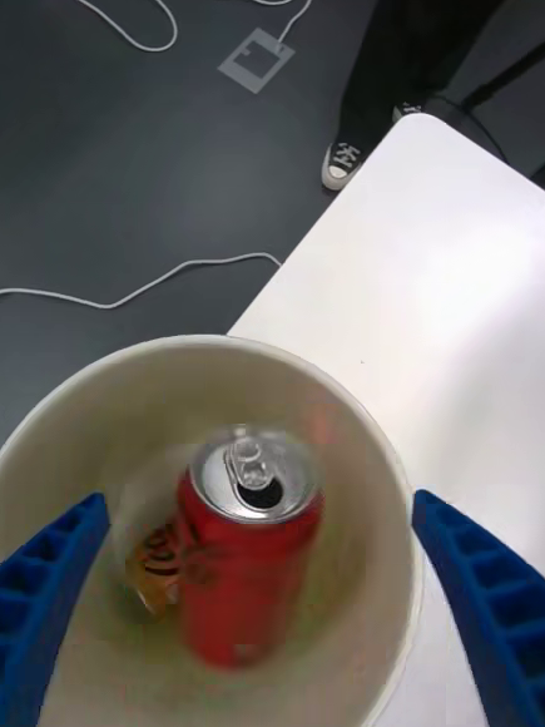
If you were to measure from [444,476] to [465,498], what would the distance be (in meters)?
0.03

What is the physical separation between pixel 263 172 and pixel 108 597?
1403mm

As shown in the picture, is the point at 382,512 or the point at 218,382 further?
the point at 218,382

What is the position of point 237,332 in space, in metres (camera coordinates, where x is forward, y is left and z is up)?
(0.512, 0.037, 0.032)

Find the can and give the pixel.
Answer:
(243, 547)

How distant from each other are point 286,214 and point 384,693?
140.2 centimetres

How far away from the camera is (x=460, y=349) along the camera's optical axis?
0.55 m

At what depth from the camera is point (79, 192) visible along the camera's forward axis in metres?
1.42

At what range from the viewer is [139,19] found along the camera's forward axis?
163.9 cm

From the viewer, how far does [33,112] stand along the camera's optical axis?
148.2cm

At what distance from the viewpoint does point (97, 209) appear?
1410 millimetres

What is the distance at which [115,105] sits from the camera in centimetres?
152.6

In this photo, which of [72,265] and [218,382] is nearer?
[218,382]

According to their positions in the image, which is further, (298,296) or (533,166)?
(533,166)

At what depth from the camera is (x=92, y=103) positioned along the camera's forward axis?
151.8cm

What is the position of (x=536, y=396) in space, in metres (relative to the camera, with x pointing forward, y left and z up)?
(0.544, -0.291, -0.037)

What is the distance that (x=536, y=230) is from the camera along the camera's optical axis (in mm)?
616

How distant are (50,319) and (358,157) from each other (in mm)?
1009
